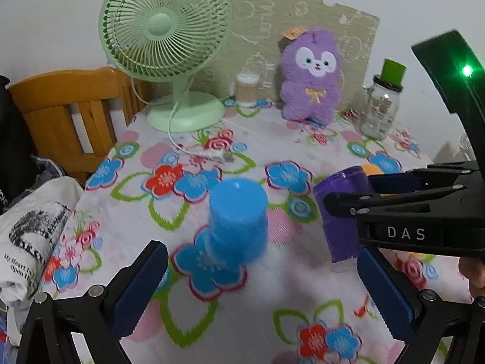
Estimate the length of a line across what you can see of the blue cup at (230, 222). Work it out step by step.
Real span ≈ 5.4 cm
Edge pixels: (209, 222), (267, 224)
Span in pixels = √((267 − 209)² + (224 − 222)²) = 58 px
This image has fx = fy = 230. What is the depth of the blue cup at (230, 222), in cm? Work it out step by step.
Distance = focal length × real span / span in pixels = 230 × 5.4 / 58 = 21.4 cm
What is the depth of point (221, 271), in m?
0.228
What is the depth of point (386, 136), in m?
0.473
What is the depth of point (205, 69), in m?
0.503
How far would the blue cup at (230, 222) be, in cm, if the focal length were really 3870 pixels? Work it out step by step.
Distance = focal length × real span / span in pixels = 3870 × 5.4 / 58 = 360.3 cm
